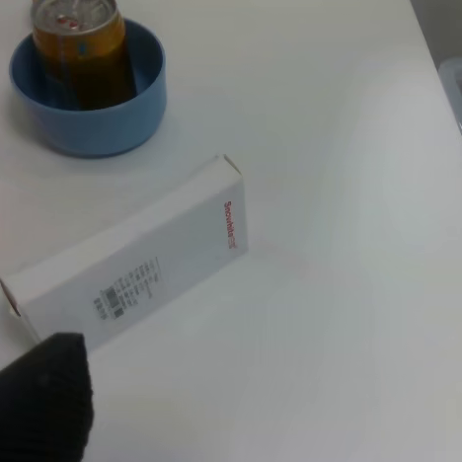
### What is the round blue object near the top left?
It is a blue bowl.

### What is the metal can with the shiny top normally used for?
Holding a drink

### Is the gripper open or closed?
Can't tell; only one dark part is visible

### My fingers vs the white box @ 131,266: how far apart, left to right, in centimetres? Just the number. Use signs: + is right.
-9.7

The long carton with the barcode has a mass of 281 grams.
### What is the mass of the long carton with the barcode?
The carton's mass is 281 grams.

